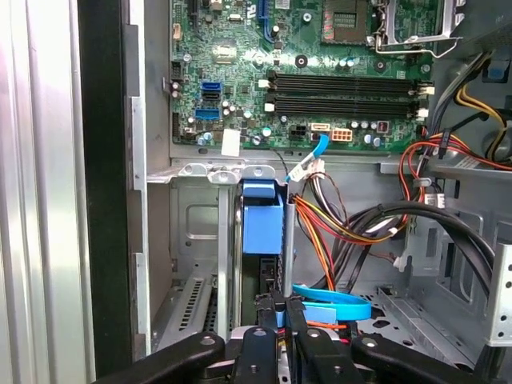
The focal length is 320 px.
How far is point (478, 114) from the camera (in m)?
0.312
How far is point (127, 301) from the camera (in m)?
0.156
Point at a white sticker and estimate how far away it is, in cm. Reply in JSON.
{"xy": [230, 148], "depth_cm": 24.9}
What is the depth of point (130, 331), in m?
0.158
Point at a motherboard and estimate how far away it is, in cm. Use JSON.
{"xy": [285, 72], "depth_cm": 29.3}
